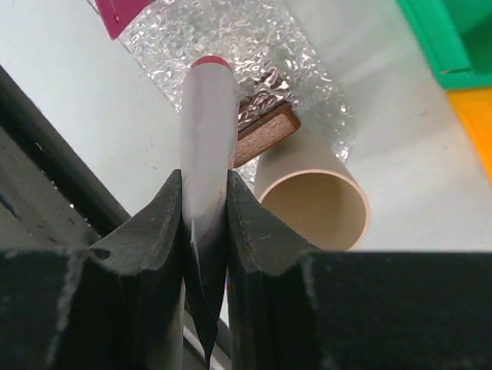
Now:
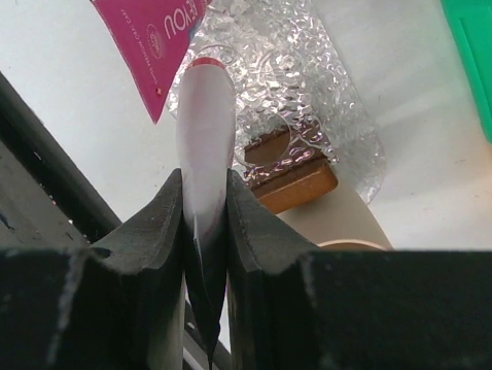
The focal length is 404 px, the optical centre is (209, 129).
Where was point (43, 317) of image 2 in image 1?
on the gripper
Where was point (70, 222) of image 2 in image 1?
[71, 206]
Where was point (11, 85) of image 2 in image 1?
[12, 78]
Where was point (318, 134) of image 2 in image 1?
[281, 87]
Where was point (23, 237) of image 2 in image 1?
[29, 225]
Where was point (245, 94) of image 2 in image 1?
hidden
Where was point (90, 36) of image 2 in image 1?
[77, 27]
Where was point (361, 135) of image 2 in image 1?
[328, 96]
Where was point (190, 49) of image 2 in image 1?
[165, 29]
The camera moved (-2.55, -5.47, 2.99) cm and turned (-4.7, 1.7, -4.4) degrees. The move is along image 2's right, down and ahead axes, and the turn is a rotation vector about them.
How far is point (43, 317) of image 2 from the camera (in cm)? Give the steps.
Match in image 1: it moves with the camera, so can't triangulate
Depth by eye ≈ 3.1 cm
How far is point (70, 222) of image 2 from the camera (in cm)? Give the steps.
Match in image 1: (71, 206)
Lens distortion: small
With the camera's turn undone = (71, 206) rotated by (4.7, -1.7, 4.4) degrees = (55, 162)
Disparity in y = 162 - 222 = -60 px
Pixels from centre = 162 - 129 = 33 px
Depth = (focal length × move down - pixels from centre × move ahead) / disparity = (404 × (-5.47) - 33 × 2.99) / (-60) = (-2209.88 - 98.67) / (-60) = -2308.55 / (-60) = 38.5 cm
